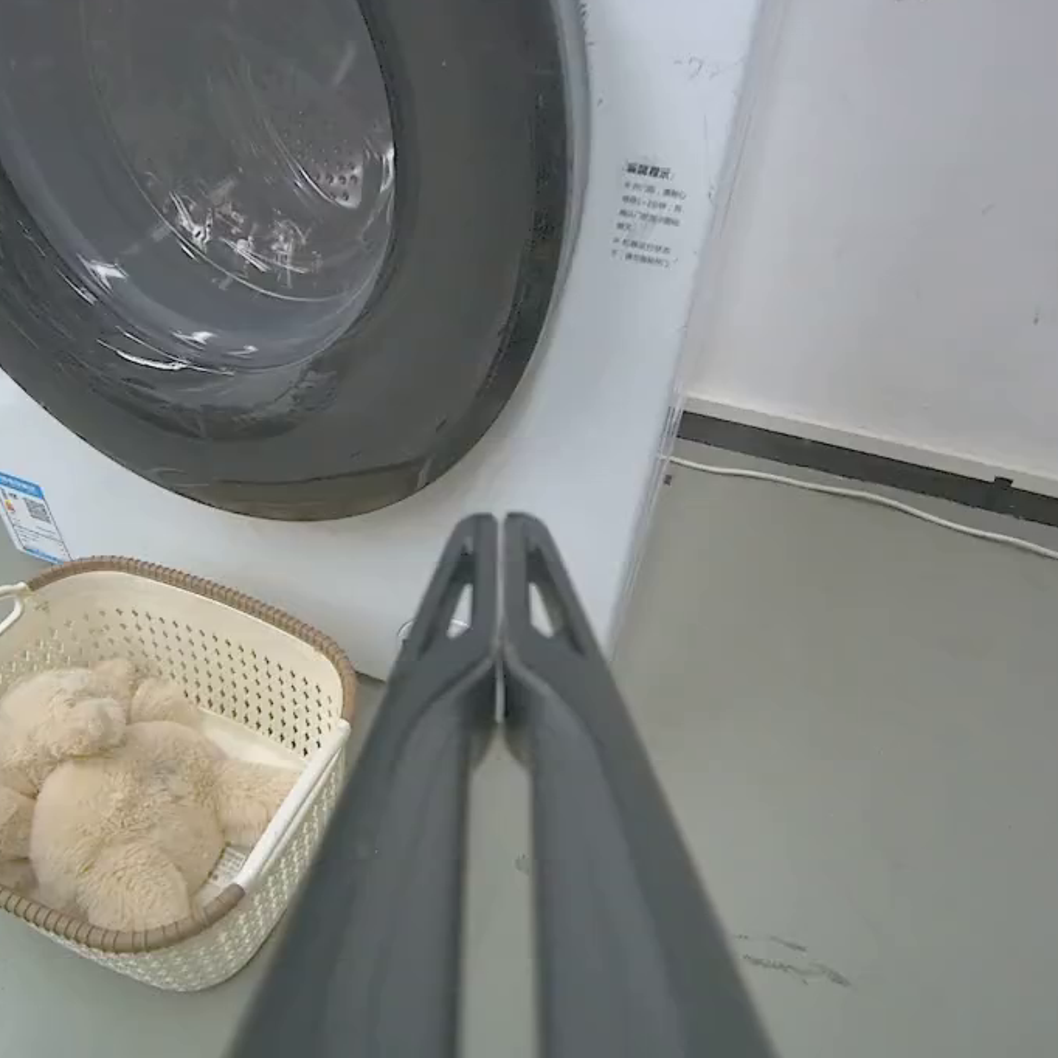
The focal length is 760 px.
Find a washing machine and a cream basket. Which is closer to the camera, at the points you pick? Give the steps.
Washing machine: pixel (289, 183), depth ~ 46.9 cm
Cream basket: pixel (109, 605), depth ~ 62.6 cm
Depths: 46.9 < 62.6
Closer to the camera: washing machine
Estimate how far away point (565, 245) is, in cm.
34.9
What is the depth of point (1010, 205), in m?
0.75
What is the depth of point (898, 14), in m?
0.69
